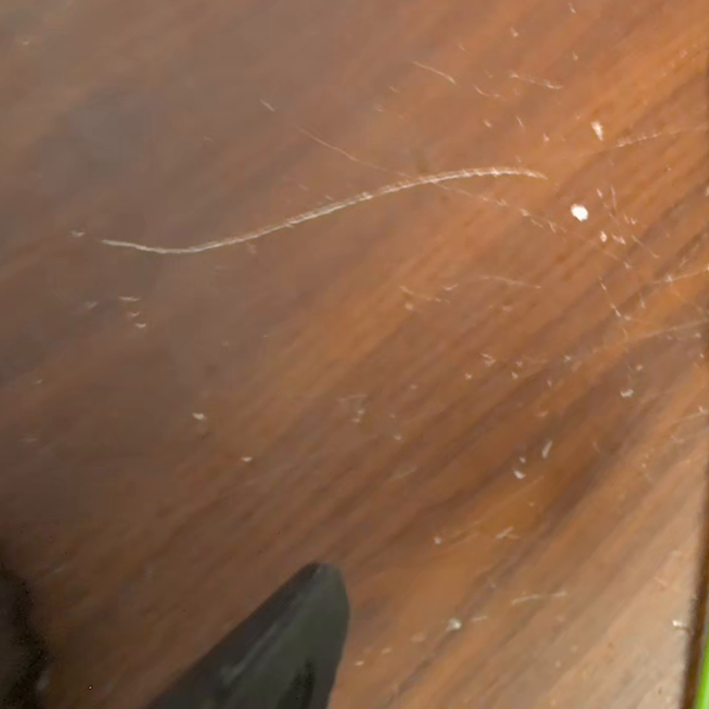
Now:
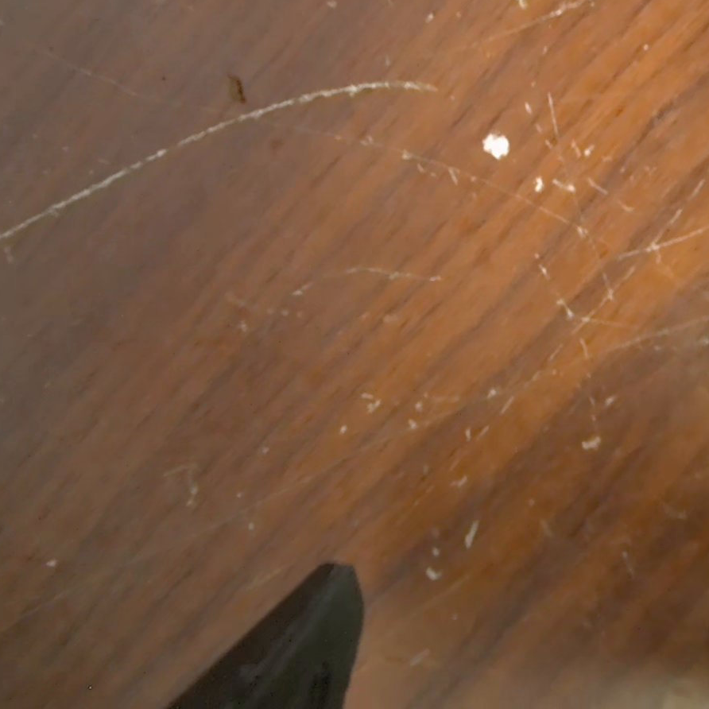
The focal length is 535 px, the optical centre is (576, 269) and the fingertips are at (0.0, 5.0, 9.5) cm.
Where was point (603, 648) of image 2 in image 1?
[628, 528]
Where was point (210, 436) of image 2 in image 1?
[376, 376]
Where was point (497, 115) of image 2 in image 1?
[581, 196]
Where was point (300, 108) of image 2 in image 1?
[462, 180]
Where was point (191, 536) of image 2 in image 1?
[354, 443]
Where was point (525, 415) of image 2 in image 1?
[587, 373]
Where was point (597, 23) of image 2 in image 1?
[642, 152]
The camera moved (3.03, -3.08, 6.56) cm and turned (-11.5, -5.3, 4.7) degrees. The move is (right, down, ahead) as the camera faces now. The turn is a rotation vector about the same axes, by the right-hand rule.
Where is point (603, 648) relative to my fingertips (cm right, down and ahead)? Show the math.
Match in image 1: (628, 528)
Lens distortion: small
Without the rotation = (628, 528) rotated by (11.5, 5.3, -4.7) degrees = (689, 402)
Shift in y = 402 - 648 = -246 px
Pixels from centre = 402 - 269 = 133 px
Depth = (focal length * move down - pixels from centre * move ahead) / shift = (535 * (-3.08) - 133 * 6.56) / (-246) = (-1647.8 - 872.48) / (-246) = -2520.28 / (-246) = 10.2 cm
Right of the camera ≈ 0.5 cm
Down from the camera ≈ 6.7 cm
From the fingertips = (right, down, depth) - fingertips = (0.5, 6.7, 10.2) - (0.0, 5.0, 9.5) = (0.5, 1.7, 0.7) cm
Between the fingers? no
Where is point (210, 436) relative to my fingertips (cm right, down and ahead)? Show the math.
Match in image 1: (376, 376)
Lens distortion: small
Without the rotation = (376, 376) rotated by (11.5, 5.3, -4.7) degrees = (439, 279)
Shift in x = 439 - 210 = 229 px
Pixels from centre = 439 - 576 = -137 px
Depth = (focal length * move right - pixels from centre * move ahead) / shift = (535 * 3.03 - (-137) * 6.56) / 229 = (1621.05 - (-898.72)) / 229 = 2519.77 / 229 = 11.0 cm
Right of the camera ≈ -7.5 cm
Down from the camera ≈ 3.2 cm
From the fingertips = (right, down, depth) - fingertips = (-7.5, 3.2, 11.0) - (0.0, 5.0, 9.5) = (-7.5, -1.8, 1.5) cm
Between the fingers? no
